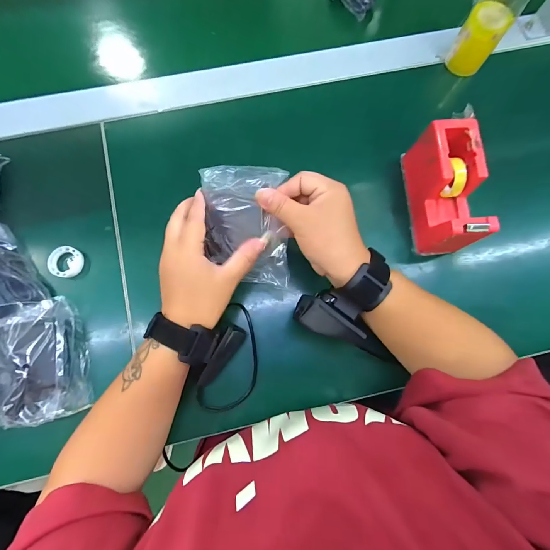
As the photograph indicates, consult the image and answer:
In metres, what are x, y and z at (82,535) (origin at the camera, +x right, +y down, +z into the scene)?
(-0.140, 0.189, 0.225)

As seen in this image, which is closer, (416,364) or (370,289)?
(370,289)

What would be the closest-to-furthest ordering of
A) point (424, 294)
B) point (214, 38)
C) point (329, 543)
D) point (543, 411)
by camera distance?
point (329, 543), point (543, 411), point (424, 294), point (214, 38)

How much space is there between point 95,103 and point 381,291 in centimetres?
44.1

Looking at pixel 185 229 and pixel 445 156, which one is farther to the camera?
pixel 445 156

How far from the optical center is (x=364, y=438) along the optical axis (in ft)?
0.792

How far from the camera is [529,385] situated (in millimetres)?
244

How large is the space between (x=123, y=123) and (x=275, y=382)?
39.0cm

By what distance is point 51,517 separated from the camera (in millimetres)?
232

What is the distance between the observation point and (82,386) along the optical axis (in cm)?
33.6

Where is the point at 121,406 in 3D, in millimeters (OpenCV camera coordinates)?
(-134, 115, 270)

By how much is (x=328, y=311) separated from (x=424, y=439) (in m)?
0.122

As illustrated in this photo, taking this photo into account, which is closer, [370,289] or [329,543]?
[329,543]

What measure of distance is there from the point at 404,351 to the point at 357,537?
0.583 feet

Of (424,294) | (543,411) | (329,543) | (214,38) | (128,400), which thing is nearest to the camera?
(329,543)

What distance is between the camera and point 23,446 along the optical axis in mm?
401

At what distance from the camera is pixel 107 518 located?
239 mm

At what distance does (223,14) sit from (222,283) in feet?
1.663

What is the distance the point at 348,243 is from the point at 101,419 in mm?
266

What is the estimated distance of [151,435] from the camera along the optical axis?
0.288 metres

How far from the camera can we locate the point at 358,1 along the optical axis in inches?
17.37

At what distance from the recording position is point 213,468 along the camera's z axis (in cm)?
25.4

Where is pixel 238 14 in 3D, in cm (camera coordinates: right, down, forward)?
(-6.0, -43.6, 51.7)
